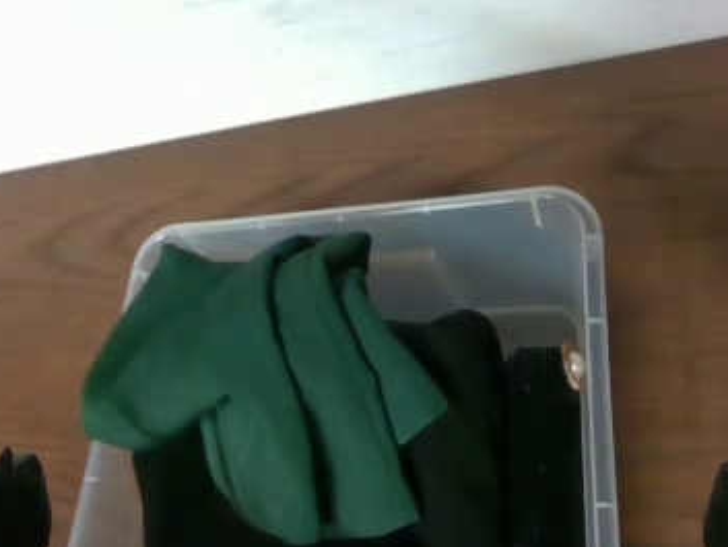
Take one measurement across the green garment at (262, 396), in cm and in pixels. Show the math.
Real size ≈ 13.7 cm
Opposite edges: (251, 260), (274, 535)
Apparent size = √((274 − 251)² + (535 − 260)²) = 276 px
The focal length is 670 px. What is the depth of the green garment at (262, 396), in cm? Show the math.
Distance = focal length × real size / apparent size = 670 × 13.7 / 276 = 33.3 cm
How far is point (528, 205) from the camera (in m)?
0.355
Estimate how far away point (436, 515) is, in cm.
29.9
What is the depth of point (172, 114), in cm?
61.0
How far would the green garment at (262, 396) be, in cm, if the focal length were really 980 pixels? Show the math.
Distance = focal length × real size / apparent size = 980 × 13.7 / 276 = 48.6 cm
